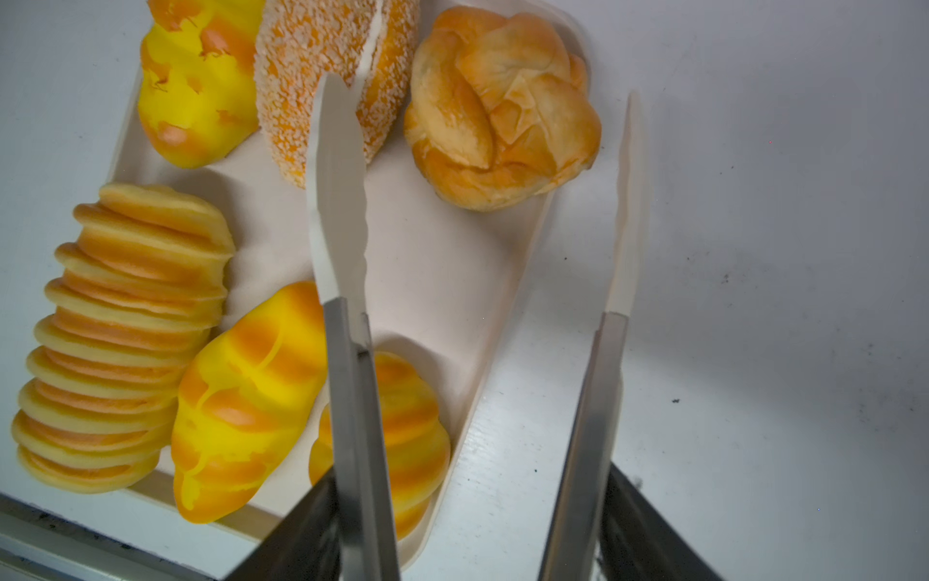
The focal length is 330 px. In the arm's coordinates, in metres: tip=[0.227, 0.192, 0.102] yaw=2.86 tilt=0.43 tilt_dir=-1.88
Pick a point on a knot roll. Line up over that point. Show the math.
Knot roll: pixel (501, 105)
Going straight down, the gripper lands at: (467, 376)
Error right in the image ≈ 0.014 m
Error up in the image ≈ 0.123 m
Image right, in the arm's axes = (cos(yaw), sin(yaw)) = (cos(2.86), sin(2.86)) = (-0.961, 0.278)
Image up, in the arm's axes = (-sin(yaw), cos(yaw)) = (-0.278, -0.961)
Move = error right · image right + error up · image up = 0.014 · (-0.961, 0.278) + 0.123 · (-0.278, -0.961) = (-0.048, -0.114) m
Goal = tip + move = (0.227, 0.192) + (-0.048, -0.114) = (0.179, 0.078) m
Distance to move = √((-0.048)² + (-0.114)²) = 0.124 m
Lined up already (within 0.02 m)? 0.124 ≥ 0.02, so no
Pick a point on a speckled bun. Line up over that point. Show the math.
Speckled bun: pixel (292, 74)
Going straight down, the gripper lands at: (467, 376)
Error right in the image ≈ -0.073 m
Error up in the image ≈ 0.132 m
Image right, in the arm's axes = (cos(yaw), sin(yaw)) = (cos(2.86), sin(2.86)) = (-0.961, 0.278)
Image up, in the arm's axes = (-sin(yaw), cos(yaw)) = (-0.278, -0.961)
Move = error right · image right + error up · image up = -0.073 · (-0.961, 0.278) + 0.132 · (-0.278, -0.961) = (0.033, -0.147) m
Goal = tip + move = (0.227, 0.192) + (0.033, -0.147) = (0.260, 0.045) m
Distance to move = √(0.033² + (-0.147)²) = 0.151 m
Lined up already (within 0.02 m)? 0.151 ≥ 0.02, so no
